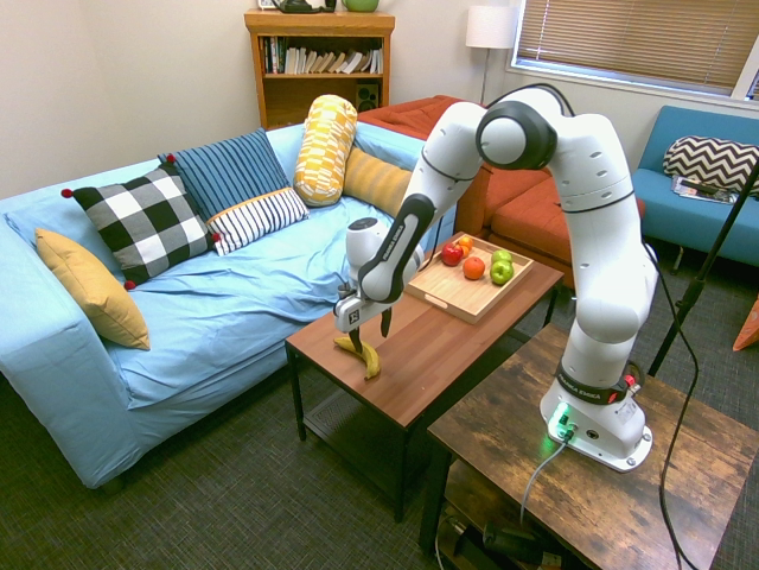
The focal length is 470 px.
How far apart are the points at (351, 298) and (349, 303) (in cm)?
1.9
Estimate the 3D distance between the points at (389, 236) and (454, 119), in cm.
24.2
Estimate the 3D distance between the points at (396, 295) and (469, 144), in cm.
32.6
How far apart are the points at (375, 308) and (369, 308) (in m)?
0.02
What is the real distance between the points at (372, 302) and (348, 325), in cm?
8.7
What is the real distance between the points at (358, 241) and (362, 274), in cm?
9.5
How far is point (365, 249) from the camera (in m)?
1.03
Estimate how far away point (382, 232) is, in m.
1.02
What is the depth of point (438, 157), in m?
0.84
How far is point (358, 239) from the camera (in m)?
1.02
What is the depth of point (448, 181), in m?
0.85
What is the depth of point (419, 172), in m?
0.87
